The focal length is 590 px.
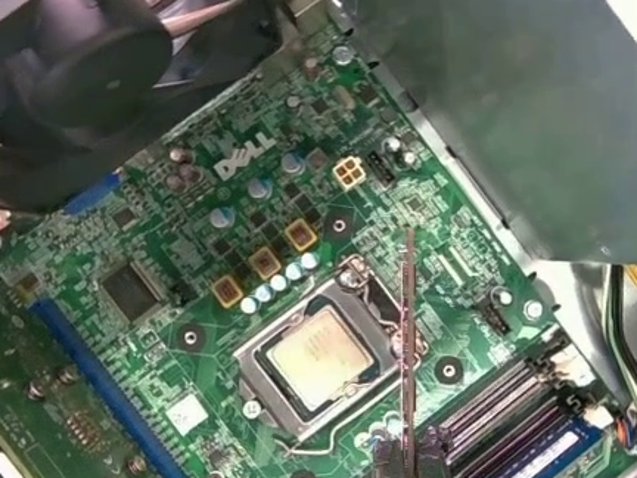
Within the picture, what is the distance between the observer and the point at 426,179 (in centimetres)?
24.2

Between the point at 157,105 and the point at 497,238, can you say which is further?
the point at 497,238

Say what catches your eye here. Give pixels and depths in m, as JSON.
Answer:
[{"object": "CPU socket", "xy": [317, 369], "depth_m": 0.235}, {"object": "black fan", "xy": [96, 52], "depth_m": 0.132}, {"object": "ram", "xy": [541, 463], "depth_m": 0.218}, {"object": "grey power supply box", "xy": [611, 52], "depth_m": 0.108}]

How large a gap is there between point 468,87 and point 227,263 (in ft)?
0.387

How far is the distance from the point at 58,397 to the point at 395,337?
4.89 inches

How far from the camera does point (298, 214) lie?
0.243 metres

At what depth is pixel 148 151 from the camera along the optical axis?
244 millimetres

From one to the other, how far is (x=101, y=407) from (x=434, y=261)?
0.461ft

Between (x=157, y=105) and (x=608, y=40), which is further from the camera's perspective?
(x=157, y=105)

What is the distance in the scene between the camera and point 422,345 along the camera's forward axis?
23.6 cm

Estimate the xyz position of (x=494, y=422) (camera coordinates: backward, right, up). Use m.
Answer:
(-0.233, 0.072, -0.075)

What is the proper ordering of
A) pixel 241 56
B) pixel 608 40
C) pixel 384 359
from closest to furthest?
pixel 608 40, pixel 241 56, pixel 384 359

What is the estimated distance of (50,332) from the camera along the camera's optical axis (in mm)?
231

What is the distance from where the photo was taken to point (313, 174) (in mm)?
243

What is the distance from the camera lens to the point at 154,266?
0.801 feet

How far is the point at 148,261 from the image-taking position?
0.244 metres

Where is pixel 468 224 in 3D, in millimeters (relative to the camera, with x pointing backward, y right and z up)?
(-241, 63, 6)

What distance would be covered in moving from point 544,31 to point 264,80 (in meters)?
0.142
